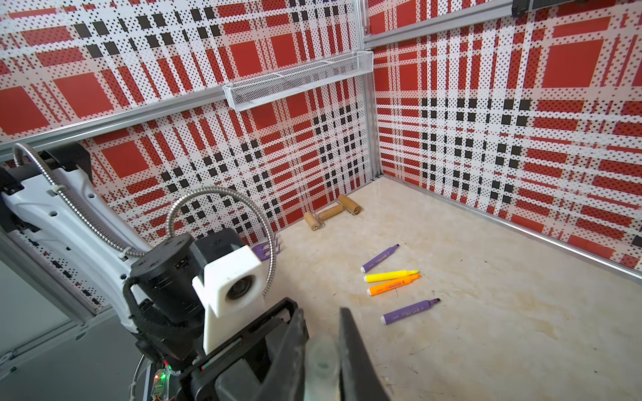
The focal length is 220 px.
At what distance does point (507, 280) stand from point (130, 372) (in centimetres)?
78.2

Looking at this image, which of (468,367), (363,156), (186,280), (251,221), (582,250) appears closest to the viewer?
(186,280)

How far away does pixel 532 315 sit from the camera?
15.56 inches

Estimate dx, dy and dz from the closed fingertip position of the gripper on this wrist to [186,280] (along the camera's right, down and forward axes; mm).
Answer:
(-128, 21, 114)

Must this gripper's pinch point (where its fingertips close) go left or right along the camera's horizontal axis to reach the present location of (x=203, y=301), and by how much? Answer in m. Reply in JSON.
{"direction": "left", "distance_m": 0.081}

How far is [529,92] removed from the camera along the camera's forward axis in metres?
0.472

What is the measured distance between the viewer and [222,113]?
619 mm

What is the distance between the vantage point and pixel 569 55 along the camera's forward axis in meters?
0.402

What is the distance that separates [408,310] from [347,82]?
2.234ft

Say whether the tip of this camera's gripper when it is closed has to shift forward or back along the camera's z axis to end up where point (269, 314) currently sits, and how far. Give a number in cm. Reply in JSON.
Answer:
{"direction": "forward", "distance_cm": 10.4}

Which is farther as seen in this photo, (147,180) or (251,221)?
(251,221)

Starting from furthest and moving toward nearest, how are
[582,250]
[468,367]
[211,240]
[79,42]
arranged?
[582,250], [79,42], [468,367], [211,240]

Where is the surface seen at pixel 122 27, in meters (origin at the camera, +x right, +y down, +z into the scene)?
(-0.422, -0.332, 0.471)

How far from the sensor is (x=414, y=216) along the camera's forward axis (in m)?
0.674

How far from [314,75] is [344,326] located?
0.694 metres

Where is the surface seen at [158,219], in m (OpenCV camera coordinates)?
(-0.458, 0.058, 0.626)

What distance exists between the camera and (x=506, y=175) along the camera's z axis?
1.904 ft

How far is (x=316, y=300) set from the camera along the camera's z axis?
0.506 m

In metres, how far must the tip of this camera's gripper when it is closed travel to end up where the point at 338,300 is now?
0.434

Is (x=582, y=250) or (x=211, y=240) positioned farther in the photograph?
(x=582, y=250)

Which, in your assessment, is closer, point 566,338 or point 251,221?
point 566,338

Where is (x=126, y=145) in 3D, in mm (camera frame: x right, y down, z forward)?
(-472, -115, 537)

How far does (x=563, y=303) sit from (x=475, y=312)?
14.9cm

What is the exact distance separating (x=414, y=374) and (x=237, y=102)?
656 mm

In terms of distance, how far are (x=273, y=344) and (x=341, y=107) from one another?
2.499 feet

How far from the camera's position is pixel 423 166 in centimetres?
78.6

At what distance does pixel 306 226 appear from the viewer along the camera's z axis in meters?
0.742
